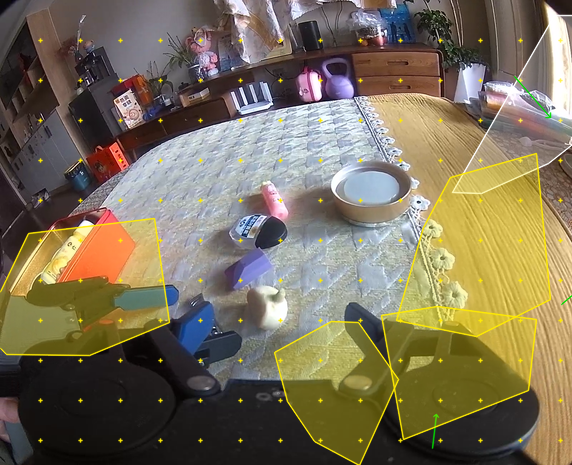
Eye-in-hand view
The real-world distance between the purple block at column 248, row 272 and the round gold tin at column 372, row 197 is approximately five inches.
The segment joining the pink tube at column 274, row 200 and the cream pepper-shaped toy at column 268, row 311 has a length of five inches.
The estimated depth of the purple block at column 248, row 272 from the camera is eight inches.
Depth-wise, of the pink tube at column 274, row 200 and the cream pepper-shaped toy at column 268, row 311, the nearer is the cream pepper-shaped toy.
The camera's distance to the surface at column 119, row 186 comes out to nineteen inches.
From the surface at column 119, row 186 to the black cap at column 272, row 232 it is seventeen inches.
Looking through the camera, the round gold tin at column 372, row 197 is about nine inches away.
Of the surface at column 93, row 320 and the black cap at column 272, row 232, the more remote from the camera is the black cap at column 272, row 232.
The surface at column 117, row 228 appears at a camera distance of eleven inches.
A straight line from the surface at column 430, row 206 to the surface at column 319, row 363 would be seven inches long.
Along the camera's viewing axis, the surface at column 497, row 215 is seven inches out.
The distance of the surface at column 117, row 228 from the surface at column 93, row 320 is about six inches.
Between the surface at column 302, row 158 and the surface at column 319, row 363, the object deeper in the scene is the surface at column 302, row 158.
